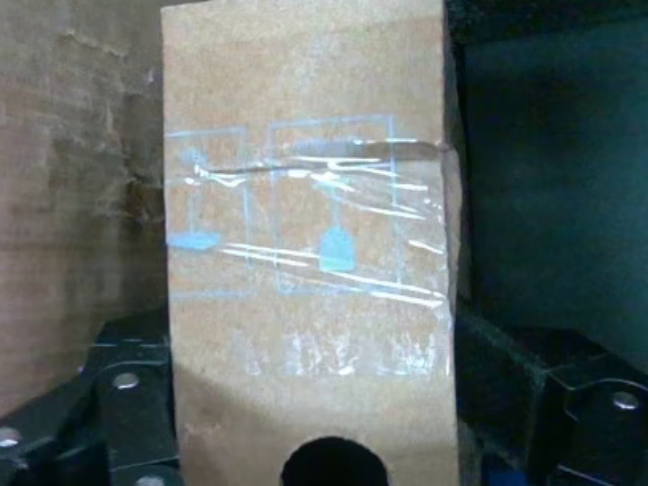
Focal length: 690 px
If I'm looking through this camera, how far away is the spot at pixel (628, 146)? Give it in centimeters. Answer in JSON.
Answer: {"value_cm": 27.2}
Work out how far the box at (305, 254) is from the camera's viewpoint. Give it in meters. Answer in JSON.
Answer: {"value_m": 0.127}
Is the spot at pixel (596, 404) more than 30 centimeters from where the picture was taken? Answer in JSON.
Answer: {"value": false}
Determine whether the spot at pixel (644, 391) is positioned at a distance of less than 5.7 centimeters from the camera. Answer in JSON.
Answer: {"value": false}
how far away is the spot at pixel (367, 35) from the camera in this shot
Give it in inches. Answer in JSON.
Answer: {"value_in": 5.0}
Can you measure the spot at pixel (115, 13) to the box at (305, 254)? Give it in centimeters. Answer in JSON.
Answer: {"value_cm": 8.2}
